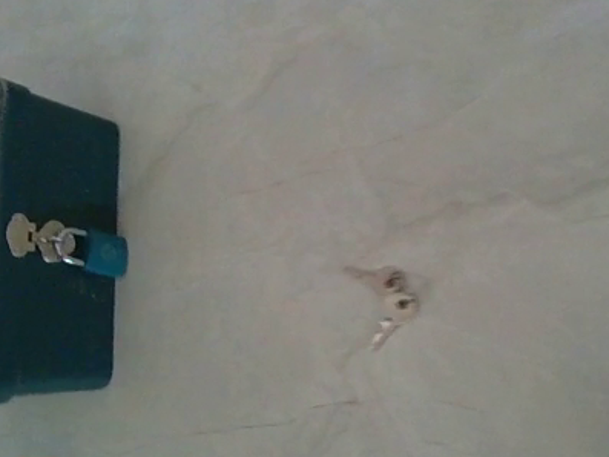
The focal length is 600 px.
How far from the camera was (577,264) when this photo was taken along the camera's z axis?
0.222m

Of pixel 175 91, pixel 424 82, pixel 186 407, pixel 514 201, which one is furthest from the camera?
pixel 175 91

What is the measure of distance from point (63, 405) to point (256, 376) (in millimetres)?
160

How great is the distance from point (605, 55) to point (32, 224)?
287 mm

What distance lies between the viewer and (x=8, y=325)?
0.314 meters

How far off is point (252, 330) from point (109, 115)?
0.603ft

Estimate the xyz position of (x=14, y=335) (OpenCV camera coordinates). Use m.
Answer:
(-0.150, 0.056, 0.315)

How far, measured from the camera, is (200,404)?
320mm

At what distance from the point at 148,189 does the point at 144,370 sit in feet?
0.351

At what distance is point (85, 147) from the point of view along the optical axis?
1.212 feet

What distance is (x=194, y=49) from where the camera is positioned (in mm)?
362

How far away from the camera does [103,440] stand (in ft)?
1.181

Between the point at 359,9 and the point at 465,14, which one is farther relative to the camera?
the point at 359,9

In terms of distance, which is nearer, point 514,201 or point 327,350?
point 514,201

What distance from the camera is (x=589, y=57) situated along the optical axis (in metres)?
0.231

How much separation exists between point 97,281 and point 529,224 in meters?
0.249

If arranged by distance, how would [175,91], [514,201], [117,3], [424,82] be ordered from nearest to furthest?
1. [514,201]
2. [424,82]
3. [175,91]
4. [117,3]

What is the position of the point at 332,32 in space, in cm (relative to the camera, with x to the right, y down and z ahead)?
(1.4, -9.7, 30.6)

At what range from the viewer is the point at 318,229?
293mm

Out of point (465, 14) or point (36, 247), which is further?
point (36, 247)

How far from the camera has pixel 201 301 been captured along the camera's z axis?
33.0 cm

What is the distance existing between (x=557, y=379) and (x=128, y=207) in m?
0.266

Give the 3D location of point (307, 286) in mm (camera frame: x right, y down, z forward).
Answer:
(2, 28, 291)
